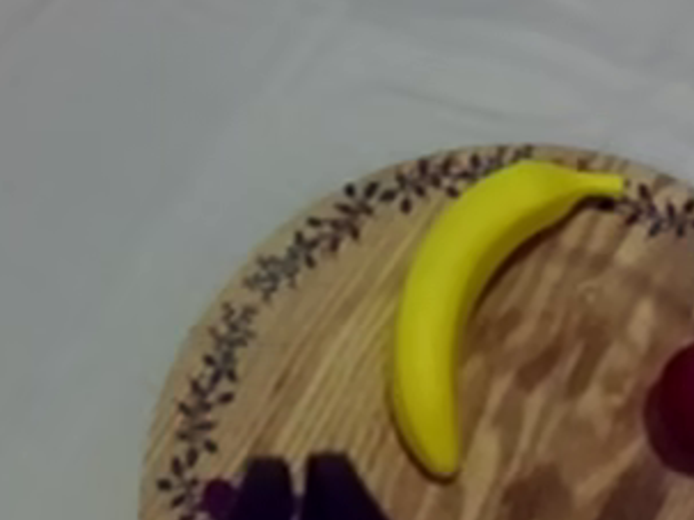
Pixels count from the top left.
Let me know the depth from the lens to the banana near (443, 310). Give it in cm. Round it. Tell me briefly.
The depth of the banana near (443, 310) is 39 cm.

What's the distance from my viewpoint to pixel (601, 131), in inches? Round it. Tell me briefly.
From the lens, pixel (601, 131) is about 18 in away.

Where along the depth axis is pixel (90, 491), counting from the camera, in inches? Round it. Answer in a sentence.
In this image, the depth of pixel (90, 491) is roughly 17 in.

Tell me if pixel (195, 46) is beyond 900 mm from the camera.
no

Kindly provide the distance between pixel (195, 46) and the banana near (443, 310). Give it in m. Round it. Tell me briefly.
From pixel (195, 46) to the banana near (443, 310) it is 0.27 m.

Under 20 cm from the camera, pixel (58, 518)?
no

